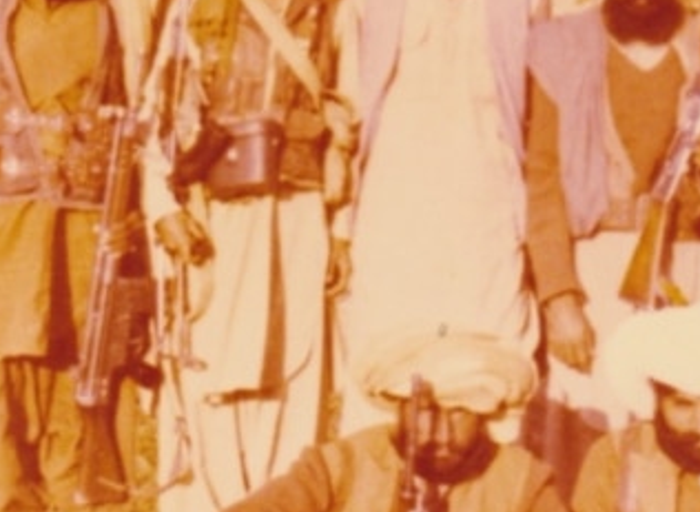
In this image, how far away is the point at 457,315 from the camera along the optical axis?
226 inches

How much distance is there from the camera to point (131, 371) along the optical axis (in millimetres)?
5863

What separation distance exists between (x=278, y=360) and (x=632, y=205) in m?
1.14

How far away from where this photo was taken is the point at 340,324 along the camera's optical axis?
5904mm

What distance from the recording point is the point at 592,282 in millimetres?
5752

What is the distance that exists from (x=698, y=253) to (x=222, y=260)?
55.1 inches

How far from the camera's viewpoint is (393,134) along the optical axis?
5.76m

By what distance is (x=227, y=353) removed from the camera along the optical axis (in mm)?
5806

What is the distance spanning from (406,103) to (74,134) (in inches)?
37.8

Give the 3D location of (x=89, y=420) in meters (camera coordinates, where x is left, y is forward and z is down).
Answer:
(0.76, 5.83, 0.48)

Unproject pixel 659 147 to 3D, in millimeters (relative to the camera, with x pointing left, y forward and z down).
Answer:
(-898, 5665, -315)

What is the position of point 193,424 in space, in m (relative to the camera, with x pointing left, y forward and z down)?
(0.46, 5.87, 0.50)

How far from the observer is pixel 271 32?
18.5 feet

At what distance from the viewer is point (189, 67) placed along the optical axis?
18.7 feet

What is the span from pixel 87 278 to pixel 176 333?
31 cm

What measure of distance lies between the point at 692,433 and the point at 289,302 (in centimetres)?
130

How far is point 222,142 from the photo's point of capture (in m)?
5.69

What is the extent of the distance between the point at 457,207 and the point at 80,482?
1361 mm
